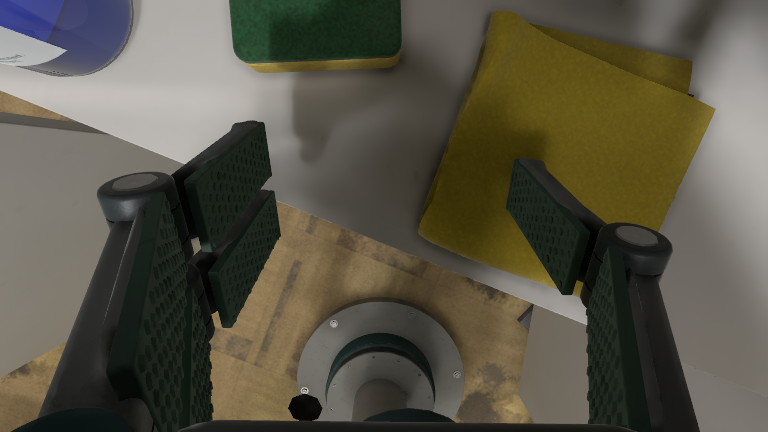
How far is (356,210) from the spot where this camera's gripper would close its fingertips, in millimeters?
88

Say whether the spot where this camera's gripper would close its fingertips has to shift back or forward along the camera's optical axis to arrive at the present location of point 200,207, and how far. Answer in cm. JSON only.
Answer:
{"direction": "back", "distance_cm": 5.5}

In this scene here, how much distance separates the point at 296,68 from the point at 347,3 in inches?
1.94

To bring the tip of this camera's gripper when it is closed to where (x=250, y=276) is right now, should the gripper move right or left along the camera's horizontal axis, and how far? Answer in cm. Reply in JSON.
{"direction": "left", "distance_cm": 5.9}

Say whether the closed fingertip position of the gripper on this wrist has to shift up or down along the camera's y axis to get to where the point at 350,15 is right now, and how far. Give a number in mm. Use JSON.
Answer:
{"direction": "up", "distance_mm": 102}

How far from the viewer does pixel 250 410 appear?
53.49 inches

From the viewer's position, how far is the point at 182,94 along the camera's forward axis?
0.251 meters

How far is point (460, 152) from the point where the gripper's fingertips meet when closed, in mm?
77

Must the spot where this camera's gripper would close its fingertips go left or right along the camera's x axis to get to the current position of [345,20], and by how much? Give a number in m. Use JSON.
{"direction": "left", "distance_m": 0.025}

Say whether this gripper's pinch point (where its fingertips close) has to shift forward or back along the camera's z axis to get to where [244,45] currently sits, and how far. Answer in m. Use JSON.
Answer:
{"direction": "forward", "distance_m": 0.041}

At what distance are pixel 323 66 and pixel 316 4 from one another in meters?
0.034

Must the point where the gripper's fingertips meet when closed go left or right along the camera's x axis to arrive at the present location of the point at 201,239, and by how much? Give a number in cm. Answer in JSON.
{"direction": "left", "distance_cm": 6.3}

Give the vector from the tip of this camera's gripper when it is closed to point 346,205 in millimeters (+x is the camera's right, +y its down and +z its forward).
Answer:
(-28, 1, 85)

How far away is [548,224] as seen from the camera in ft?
0.480

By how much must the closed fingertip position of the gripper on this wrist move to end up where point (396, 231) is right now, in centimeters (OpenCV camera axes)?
(0.5, 1.9, 8.7)

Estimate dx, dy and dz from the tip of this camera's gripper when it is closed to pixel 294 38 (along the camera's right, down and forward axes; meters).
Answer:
(-0.053, -0.090, 0.041)

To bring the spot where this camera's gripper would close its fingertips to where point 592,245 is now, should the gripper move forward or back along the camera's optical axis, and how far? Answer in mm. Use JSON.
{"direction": "back", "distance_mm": 42}

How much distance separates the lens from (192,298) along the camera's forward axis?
0.122m

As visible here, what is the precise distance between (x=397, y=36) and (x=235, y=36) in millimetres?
90

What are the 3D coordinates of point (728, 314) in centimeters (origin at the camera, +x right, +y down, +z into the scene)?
(23.9, 6.8, 26.9)
